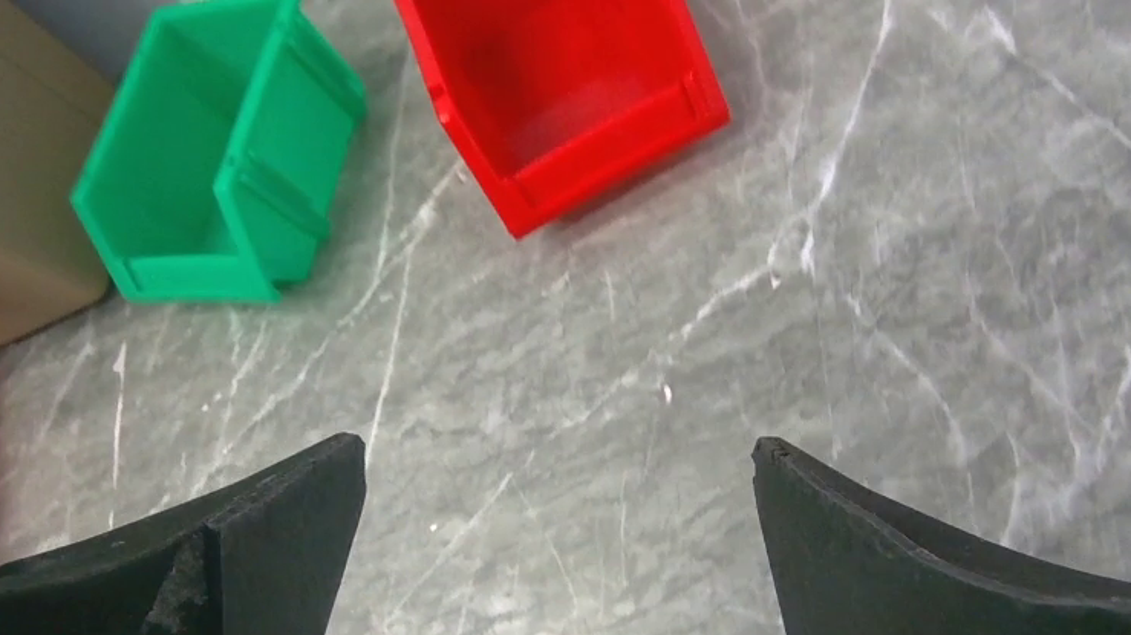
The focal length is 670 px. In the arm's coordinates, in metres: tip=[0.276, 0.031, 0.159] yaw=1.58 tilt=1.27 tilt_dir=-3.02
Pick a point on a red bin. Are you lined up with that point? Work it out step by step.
Red bin: at (574, 91)
Going straight down, the gripper lands at: (688, 533)
Offset right in the picture ≈ -0.049 m
Offset up in the picture ≈ 0.251 m
Picture right, in the arm's axes = (cos(yaw), sin(yaw)) = (cos(1.58), sin(1.58)) = (-0.009, 1.000)
Picture up, in the arm's axes = (-sin(yaw), cos(yaw)) = (-1.000, -0.009)
Move = offset right * picture right + offset up * picture up = -0.049 * (-0.009, 1.000) + 0.251 * (-1.000, -0.009) = (-0.251, -0.051) m
New position = tip + move = (0.276, 0.031) + (-0.251, -0.051) = (0.025, -0.020) m
Distance to move = sqrt((-0.251)^2 + (-0.051)^2) = 0.256 m
Lined up (within 0.02 m)? 0.256 >= 0.02, so no
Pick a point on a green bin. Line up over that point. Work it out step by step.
Green bin: at (187, 115)
Going straight down, the gripper lands at: (688, 533)
Offset right in the picture ≈ -0.300 m
Offset up in the picture ≈ 0.272 m
Picture right, in the arm's axes = (cos(yaw), sin(yaw)) = (cos(1.58), sin(1.58)) = (-0.009, 1.000)
Picture up, in the arm's axes = (-sin(yaw), cos(yaw)) = (-1.000, -0.009)
Move = offset right * picture right + offset up * picture up = -0.300 * (-0.009, 1.000) + 0.272 * (-1.000, -0.009) = (-0.269, -0.302) m
New position = tip + move = (0.276, 0.031) + (-0.269, -0.302) = (0.007, -0.271) m
Distance to move = sqrt((-0.269)^2 + (-0.302)^2) = 0.404 m
Lined up already (within 0.02 m)? 0.404 >= 0.02, so no
